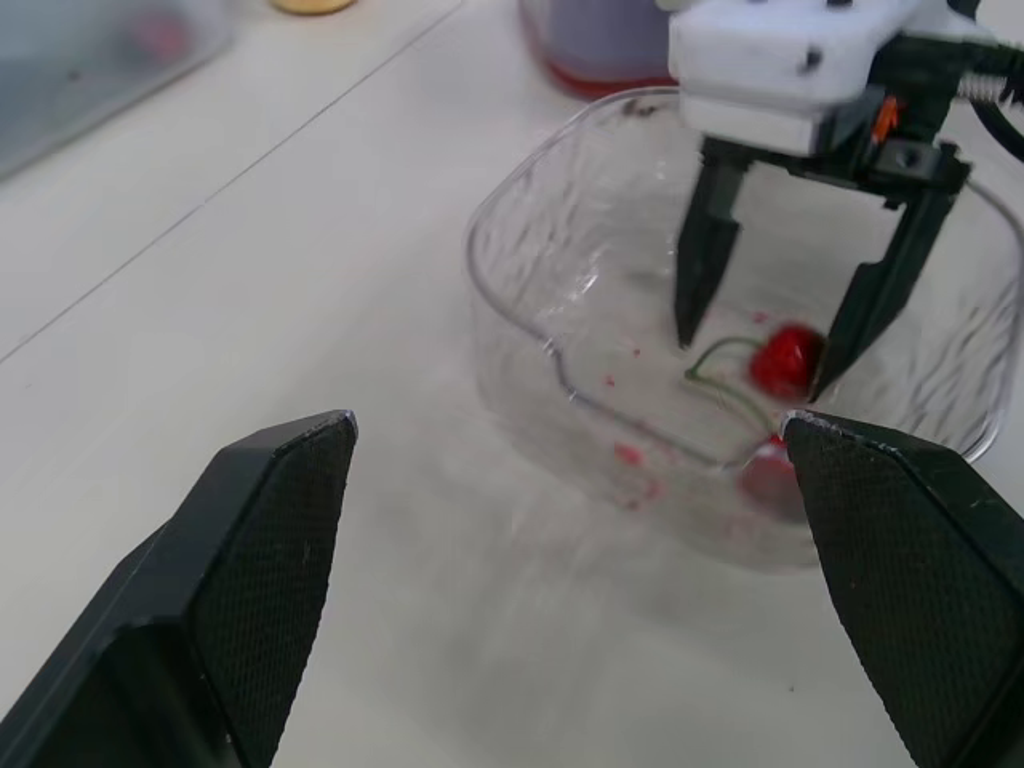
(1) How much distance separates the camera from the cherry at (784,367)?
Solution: 22.7cm
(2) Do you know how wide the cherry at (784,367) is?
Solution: 2.2cm
